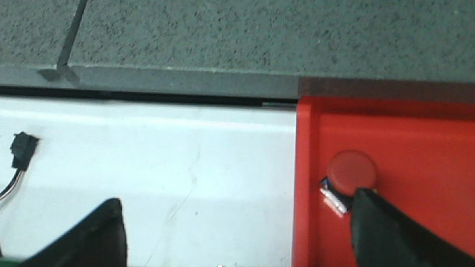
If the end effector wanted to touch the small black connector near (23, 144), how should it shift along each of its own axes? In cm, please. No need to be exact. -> Measured from the fingertips in the gripper frame, the small black connector near (23, 144) lies 23 cm left, 10 cm down and 28 cm forward.
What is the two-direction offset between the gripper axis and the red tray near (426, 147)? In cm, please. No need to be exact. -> To center the red tray near (426, 147) on the tool axis, the gripper moves 18 cm right and 9 cm down.
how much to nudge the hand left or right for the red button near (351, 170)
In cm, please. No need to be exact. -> 9 cm right to line up with the red button near (351, 170).
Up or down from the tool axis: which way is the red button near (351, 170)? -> In the end effector's frame, pointing straight at the red button near (351, 170) requires the gripper to move down.
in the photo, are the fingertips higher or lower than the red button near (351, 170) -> The fingertips are lower in the photo.
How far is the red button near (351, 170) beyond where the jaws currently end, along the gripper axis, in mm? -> 168 mm.
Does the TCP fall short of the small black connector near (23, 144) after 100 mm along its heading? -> Yes.
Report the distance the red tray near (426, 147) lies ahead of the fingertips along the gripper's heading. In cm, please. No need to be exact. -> Approximately 24 cm.
